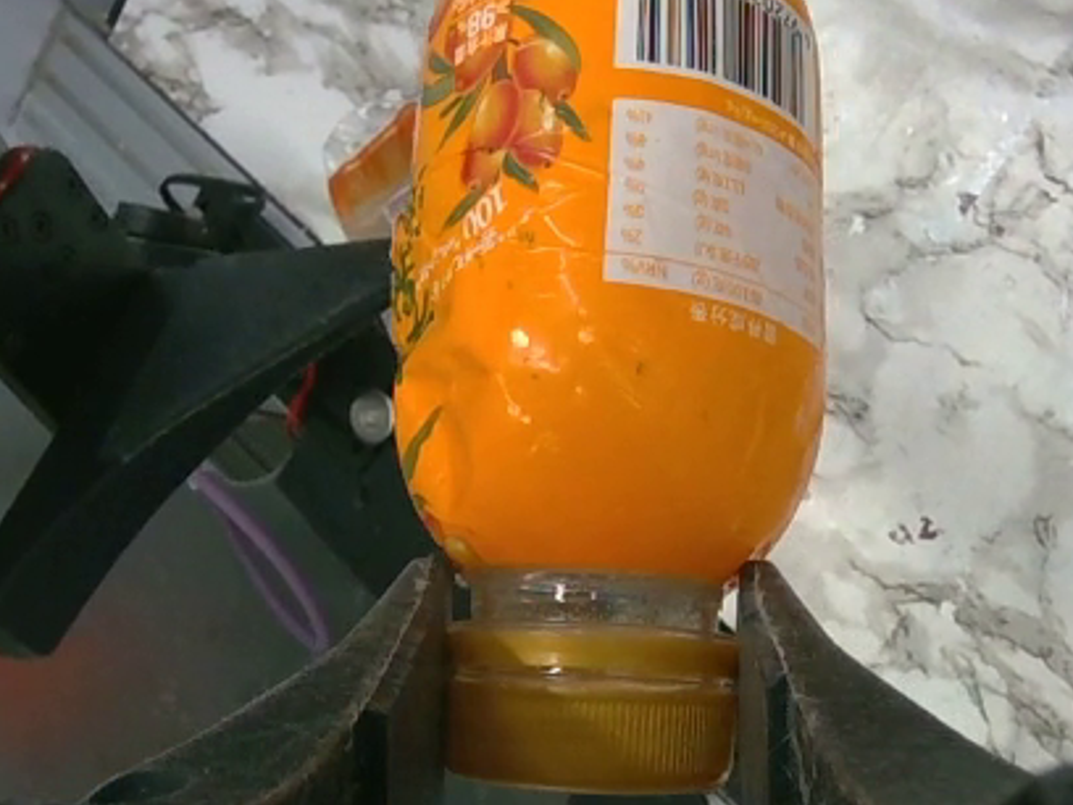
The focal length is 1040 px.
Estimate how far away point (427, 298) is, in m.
0.138
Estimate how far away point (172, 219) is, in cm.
47.9
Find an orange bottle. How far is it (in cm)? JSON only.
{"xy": [611, 277], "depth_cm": 12.5}
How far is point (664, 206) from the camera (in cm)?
12.8
